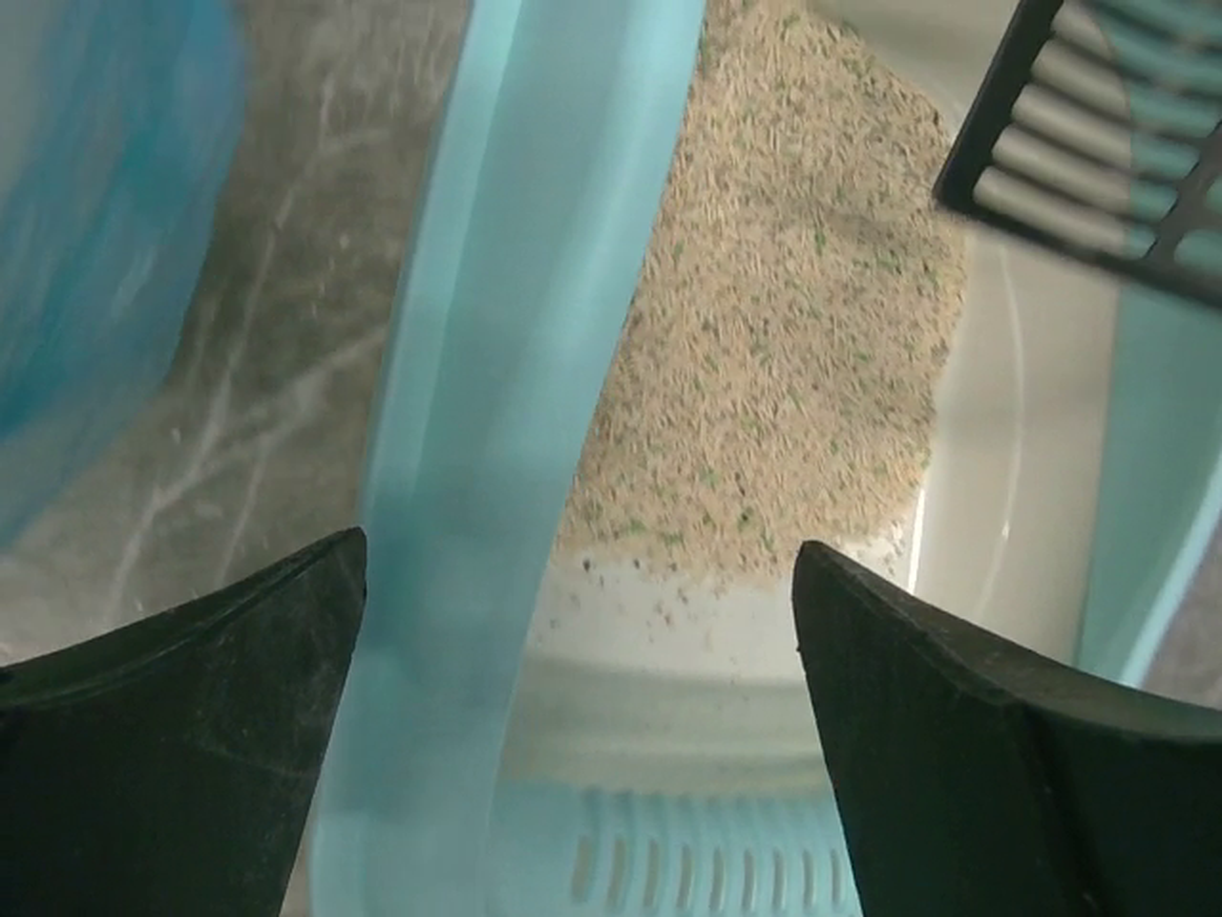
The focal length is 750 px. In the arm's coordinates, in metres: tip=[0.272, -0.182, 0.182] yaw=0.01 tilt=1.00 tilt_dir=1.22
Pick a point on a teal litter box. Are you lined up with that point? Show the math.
Teal litter box: at (447, 810)
Going straight down, the gripper lands at: (515, 539)
Offset right in the picture ≈ -0.011 m
Offset up in the picture ≈ -0.071 m
Picture right, in the arm's axes = (cos(yaw), sin(yaw)) = (cos(0.01), sin(0.01)) = (1.000, 0.010)
Picture up, in the arm's axes = (-sin(yaw), cos(yaw)) = (-0.010, 1.000)
Move = offset right · picture right + offset up · picture up = -0.011 · (1.000, 0.010) + (-0.071) · (-0.010, 1.000) = (-0.010, -0.071) m
Target = tip + move = (0.272, -0.182) + (-0.010, -0.071) = (0.262, -0.253) m
Length of the move = √((-0.010)² + (-0.071)²) = 0.072 m
Lined up (within 0.02 m)? 0.072 ≥ 0.02, so no
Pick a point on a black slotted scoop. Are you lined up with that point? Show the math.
Black slotted scoop: at (1089, 148)
Going straight down, the gripper lands at: (515, 539)
Offset right in the picture ≈ 0.142 m
Offset up in the picture ≈ 0.106 m
Picture right, in the arm's axes = (cos(yaw), sin(yaw)) = (cos(0.01), sin(0.01)) = (1.000, 0.010)
Picture up, in the arm's axes = (-sin(yaw), cos(yaw)) = (-0.010, 1.000)
Move = offset right · picture right + offset up · picture up = 0.142 · (1.000, 0.010) + 0.106 · (-0.010, 1.000) = (0.141, 0.107) m
Target = tip + move = (0.272, -0.182) + (0.141, 0.107) = (0.413, -0.075) m
Length of the move = √(0.141² + 0.107²) = 0.177 m
Lined up (within 0.02 m)? 0.177 ≥ 0.02, so no
